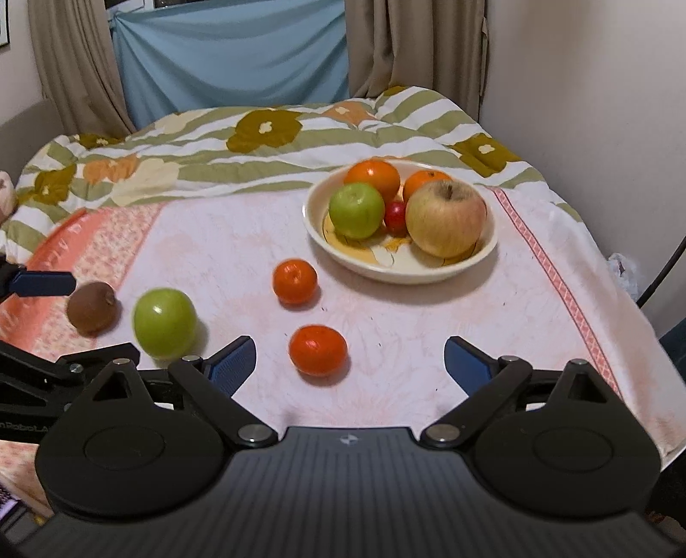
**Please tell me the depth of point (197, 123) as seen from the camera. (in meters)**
1.029

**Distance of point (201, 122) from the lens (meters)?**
1.027

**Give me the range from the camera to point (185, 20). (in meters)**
1.010

